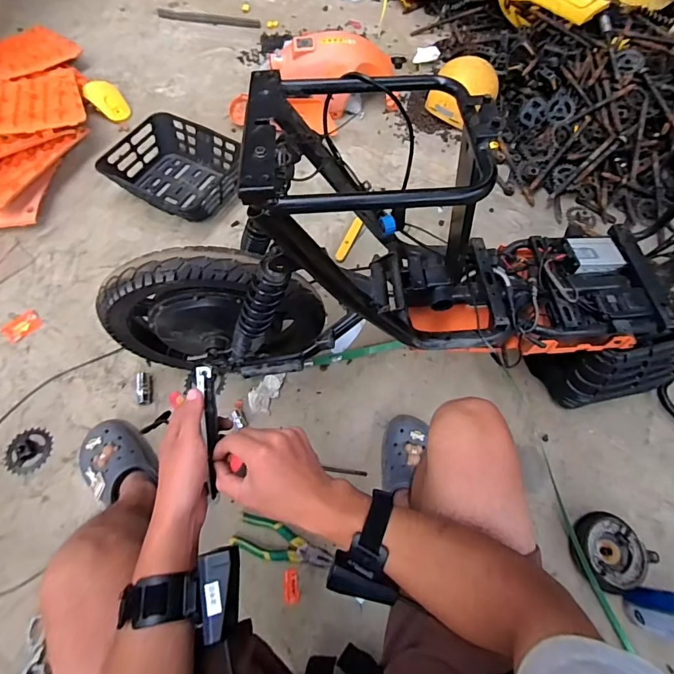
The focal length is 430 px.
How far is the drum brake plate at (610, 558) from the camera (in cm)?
79.7
